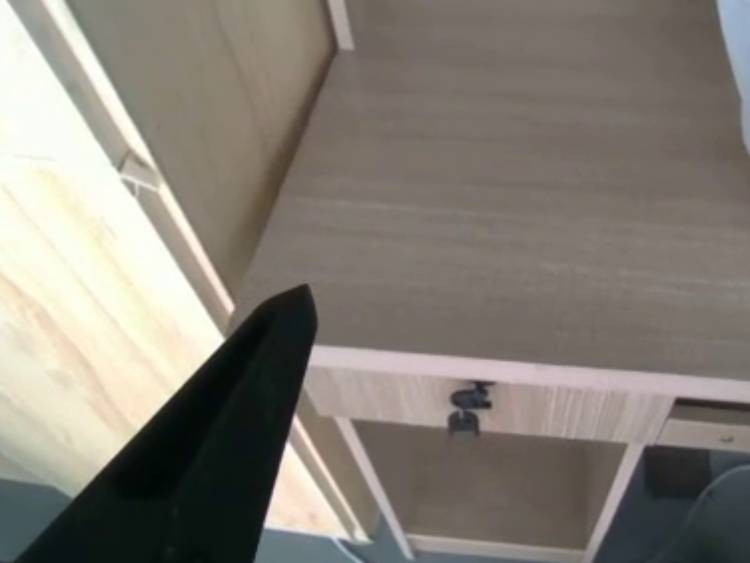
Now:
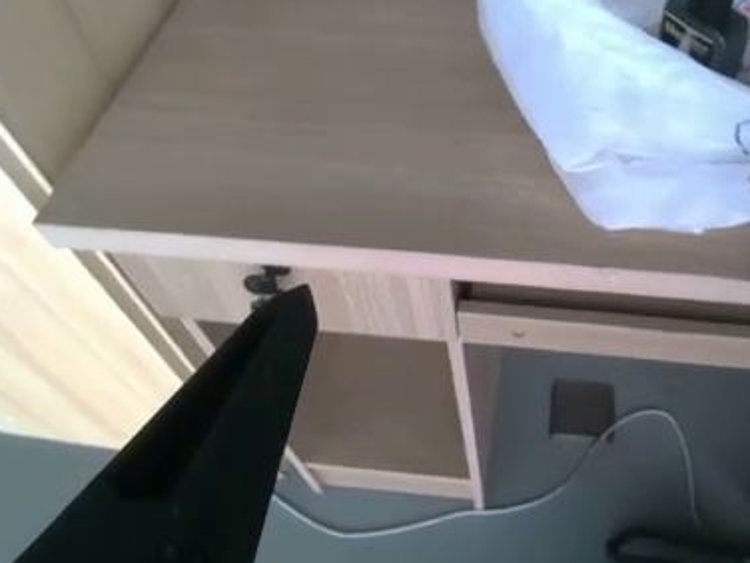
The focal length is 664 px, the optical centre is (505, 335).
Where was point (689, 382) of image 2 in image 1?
out of view
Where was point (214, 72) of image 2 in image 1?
[389, 151]
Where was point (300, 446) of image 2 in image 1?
[398, 514]
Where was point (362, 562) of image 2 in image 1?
out of view
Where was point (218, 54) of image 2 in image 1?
[388, 130]
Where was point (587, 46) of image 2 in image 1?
out of view
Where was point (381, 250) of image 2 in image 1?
[632, 373]
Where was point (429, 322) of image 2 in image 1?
[632, 428]
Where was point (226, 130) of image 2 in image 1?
[420, 223]
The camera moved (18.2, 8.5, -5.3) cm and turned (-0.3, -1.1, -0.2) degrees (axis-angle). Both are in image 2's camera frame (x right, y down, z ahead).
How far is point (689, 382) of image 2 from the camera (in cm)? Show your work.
Same point in image 1: out of view, so can't triangulate
Depth ≈ 123.9 cm
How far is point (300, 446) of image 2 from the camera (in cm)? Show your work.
Same point in image 1: (398, 514)
Lens distortion: small
Without the rotation = (398, 514) rotated by (0.3, 1.1, 0.2) degrees = (411, 509)
Parallax in x = 411 − 300 = 111 px
Pixels from centre = 411 − 505 = -94 px
Depth = (focal length × move right − pixels from centre × move ahead) / parallax = (664 × 18.2 − (-94) × (-5.3)) / 111 = (12084.8 − 498.2) / 111 = 11586.6 / 111 = 104.4 cm
